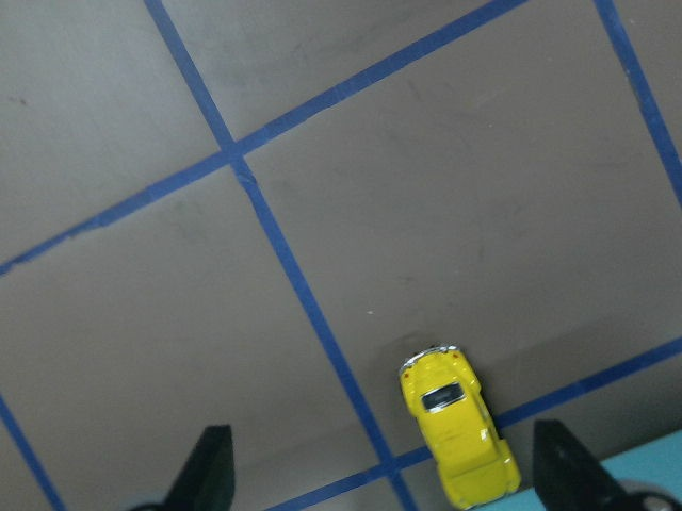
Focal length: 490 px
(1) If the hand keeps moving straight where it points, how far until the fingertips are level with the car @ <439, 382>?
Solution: 0.14 m
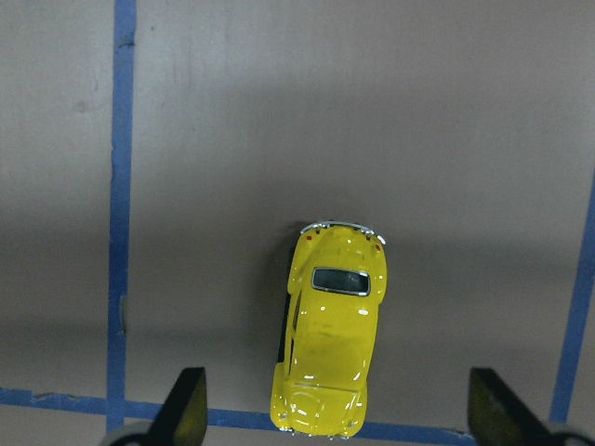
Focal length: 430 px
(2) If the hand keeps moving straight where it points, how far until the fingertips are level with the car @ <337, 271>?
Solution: 0.03 m
